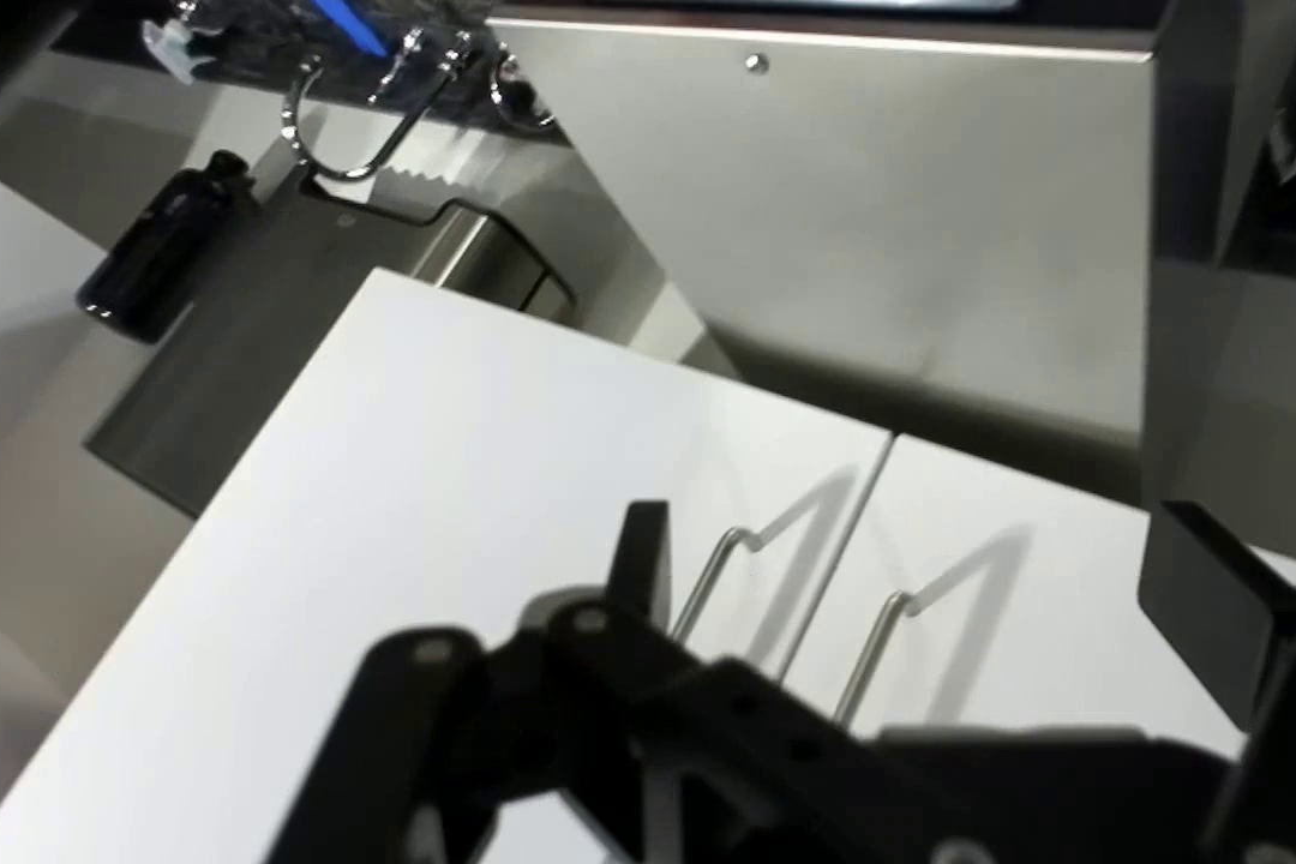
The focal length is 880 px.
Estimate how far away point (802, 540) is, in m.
0.421
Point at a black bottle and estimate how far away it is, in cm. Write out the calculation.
Position in the image: (136, 292)
Edge pixels: (109, 327), (243, 160)
Apparent span = sqrt((243 - 109)^2 + (327 - 160)^2) = 214 px
True span: about 31.2 cm
Distance = focal length * true span / apparent span = 880 * 31.2 / 214 = 128.3 cm
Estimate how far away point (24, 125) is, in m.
1.789
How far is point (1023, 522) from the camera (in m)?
0.393
